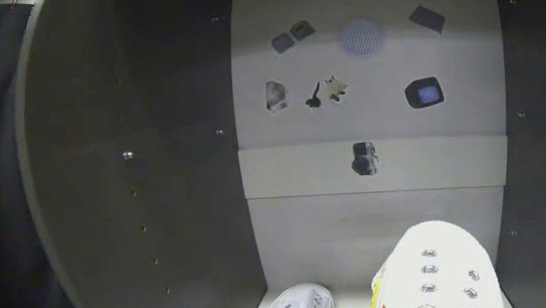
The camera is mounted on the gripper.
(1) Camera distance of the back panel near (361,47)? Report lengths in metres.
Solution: 0.375m
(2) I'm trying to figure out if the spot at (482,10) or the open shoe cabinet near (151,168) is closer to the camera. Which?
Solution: the open shoe cabinet near (151,168)
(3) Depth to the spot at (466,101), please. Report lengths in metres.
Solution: 0.338m
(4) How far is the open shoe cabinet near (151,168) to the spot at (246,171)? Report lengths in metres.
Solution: 0.180m
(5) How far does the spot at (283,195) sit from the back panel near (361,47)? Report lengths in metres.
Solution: 0.232m
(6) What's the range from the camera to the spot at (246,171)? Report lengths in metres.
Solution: 0.429m
